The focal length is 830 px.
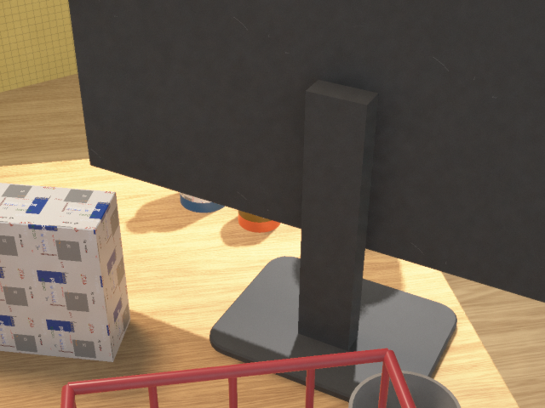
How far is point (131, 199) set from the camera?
3.485 feet

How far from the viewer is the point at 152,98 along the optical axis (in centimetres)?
81.1

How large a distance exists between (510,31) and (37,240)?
0.438 meters

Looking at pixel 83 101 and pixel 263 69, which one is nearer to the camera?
pixel 263 69

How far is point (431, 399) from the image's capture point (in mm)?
680

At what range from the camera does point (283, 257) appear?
94.6 centimetres

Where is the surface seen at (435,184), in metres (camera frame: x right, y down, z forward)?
(0.139, -0.017, 0.708)

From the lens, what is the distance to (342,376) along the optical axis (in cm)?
79.0

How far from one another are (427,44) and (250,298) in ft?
1.172

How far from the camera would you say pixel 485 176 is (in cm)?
68.2

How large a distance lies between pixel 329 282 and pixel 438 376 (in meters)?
0.144

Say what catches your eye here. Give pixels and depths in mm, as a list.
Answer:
- monitor [335, 152]: 708 mm

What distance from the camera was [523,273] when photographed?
71.1 centimetres

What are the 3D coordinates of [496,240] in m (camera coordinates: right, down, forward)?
(0.191, 0.032, 0.707)

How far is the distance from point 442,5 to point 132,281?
47.3 centimetres

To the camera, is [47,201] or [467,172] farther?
[47,201]

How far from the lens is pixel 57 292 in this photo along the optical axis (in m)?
0.776

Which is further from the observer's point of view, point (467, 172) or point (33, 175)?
point (33, 175)
